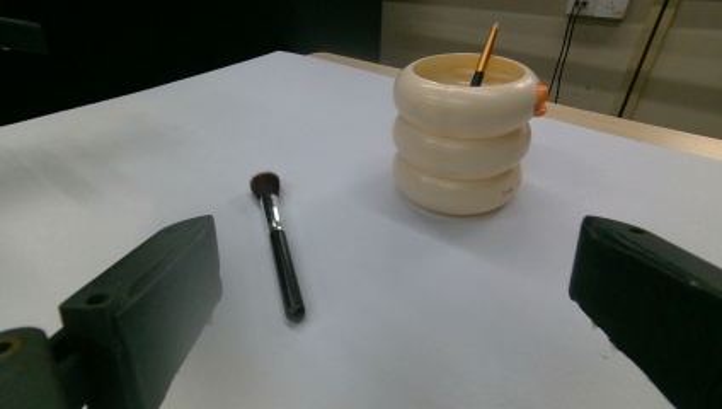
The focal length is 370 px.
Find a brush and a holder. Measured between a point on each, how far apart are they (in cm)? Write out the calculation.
Brush: pixel (280, 247), depth: about 24.7 cm
Holder: pixel (464, 135), depth: about 23.8 cm
Gap in the image plane: about 14.1 cm
Depth gap = 24.7 - 23.8 = 0.9 cm
Straight-line distance = sqrt(gap in the image plane^2 + depth gap^2) = sqrt(14.1^2 + 0.9^2) = 14.1 cm
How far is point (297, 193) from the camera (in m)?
0.32
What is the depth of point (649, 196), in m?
0.29
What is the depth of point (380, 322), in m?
0.21
